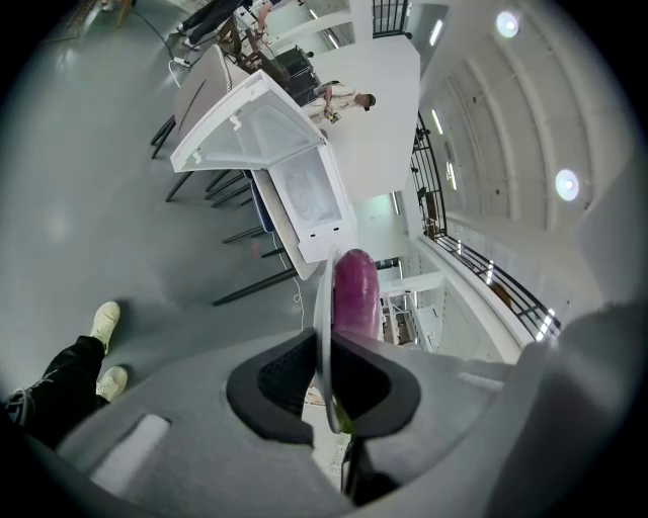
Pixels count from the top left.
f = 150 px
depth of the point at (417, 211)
Its depth is about 4.38 m.

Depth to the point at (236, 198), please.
1.23 m, roughly.

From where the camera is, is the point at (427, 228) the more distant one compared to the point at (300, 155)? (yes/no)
Yes

